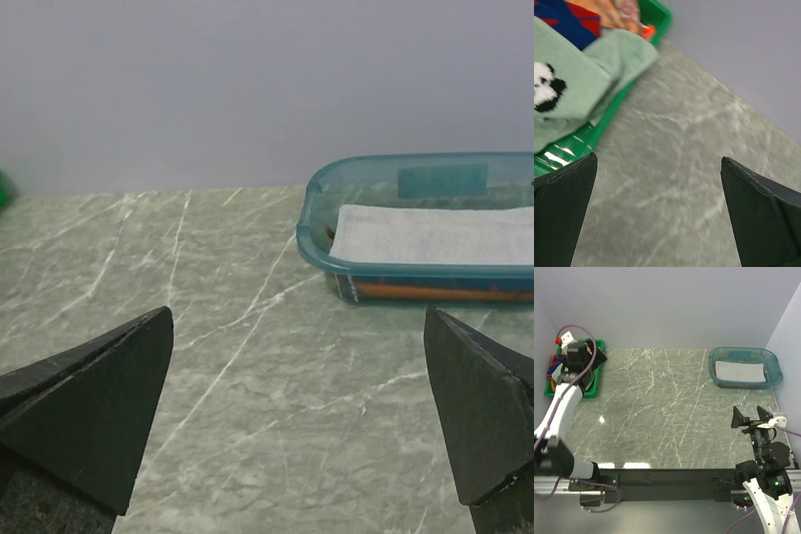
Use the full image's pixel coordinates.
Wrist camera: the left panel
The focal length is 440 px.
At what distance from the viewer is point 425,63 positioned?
590 millimetres

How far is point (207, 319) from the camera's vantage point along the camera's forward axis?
0.54 m

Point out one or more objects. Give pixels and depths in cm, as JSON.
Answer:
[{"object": "plain whitish towel", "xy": [442, 234], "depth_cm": 52.4}, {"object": "blue tub", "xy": [470, 278], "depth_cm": 45.1}]

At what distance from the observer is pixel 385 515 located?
0.34 m

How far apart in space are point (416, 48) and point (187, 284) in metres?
0.45

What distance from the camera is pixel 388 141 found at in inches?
26.64

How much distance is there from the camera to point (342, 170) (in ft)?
2.00

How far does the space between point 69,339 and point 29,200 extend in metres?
0.42

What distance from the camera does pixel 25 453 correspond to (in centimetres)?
7.9

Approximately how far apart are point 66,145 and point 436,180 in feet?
2.04

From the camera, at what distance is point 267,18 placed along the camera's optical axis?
23.36 inches

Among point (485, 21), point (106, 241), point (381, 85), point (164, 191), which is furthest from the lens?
point (164, 191)

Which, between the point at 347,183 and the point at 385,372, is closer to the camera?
the point at 385,372

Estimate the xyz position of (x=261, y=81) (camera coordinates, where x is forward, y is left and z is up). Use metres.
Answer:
(0.652, 0.007, 0.275)

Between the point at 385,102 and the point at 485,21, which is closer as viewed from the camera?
the point at 485,21

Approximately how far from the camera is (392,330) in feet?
1.58

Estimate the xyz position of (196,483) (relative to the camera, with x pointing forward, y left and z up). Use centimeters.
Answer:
(39.3, 6.2, -19.1)

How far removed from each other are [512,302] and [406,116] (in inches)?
12.87
